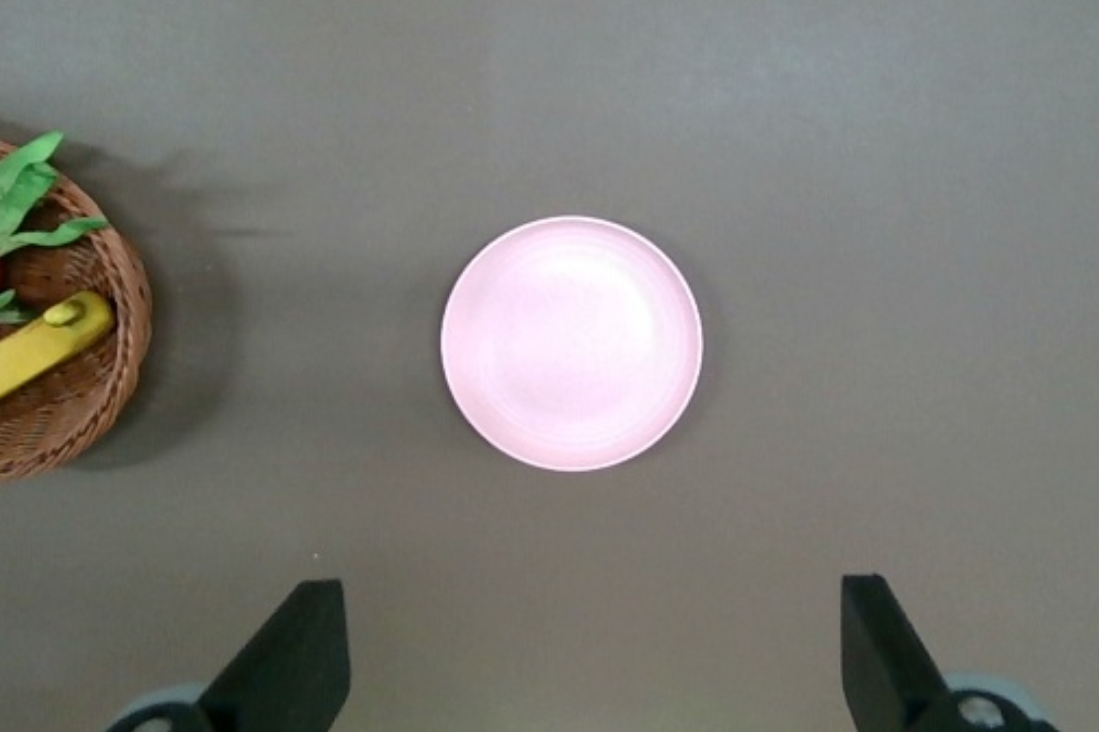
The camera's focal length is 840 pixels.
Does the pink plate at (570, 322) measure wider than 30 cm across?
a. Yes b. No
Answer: b
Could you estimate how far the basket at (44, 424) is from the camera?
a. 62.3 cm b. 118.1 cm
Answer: a
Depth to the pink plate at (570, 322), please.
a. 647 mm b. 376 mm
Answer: a
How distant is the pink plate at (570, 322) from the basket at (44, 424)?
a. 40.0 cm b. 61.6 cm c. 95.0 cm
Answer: a
